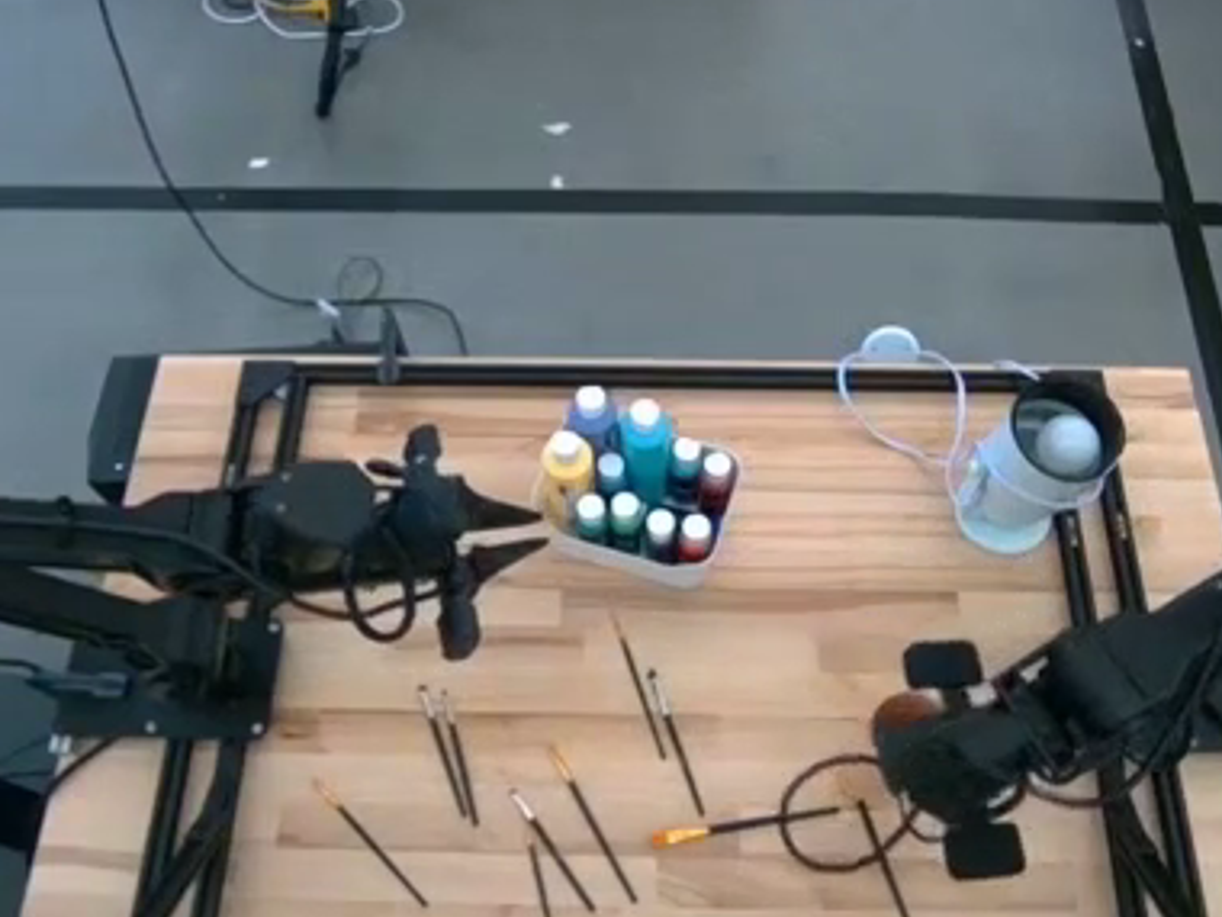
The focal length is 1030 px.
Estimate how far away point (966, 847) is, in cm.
76.7
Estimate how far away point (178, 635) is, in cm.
89.1
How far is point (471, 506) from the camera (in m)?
0.799
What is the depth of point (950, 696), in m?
0.825
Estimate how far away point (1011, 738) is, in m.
0.673
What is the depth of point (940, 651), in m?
0.831
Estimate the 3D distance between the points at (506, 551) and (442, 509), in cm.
9.2
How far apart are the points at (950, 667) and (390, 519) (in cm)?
45.5
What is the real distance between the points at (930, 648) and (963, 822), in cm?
13.6
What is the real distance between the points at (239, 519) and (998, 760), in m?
0.550
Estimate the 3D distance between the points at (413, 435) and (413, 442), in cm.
0.5
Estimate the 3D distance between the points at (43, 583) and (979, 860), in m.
0.764
